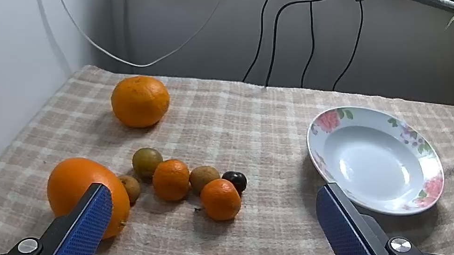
Is the breadth of the round orange @ (x=140, y=99) smaller than 20 cm?
Yes.

Who is nearer to the camera, the floral plate @ (x=382, y=163) or the large orange @ (x=72, y=175)?
The large orange.

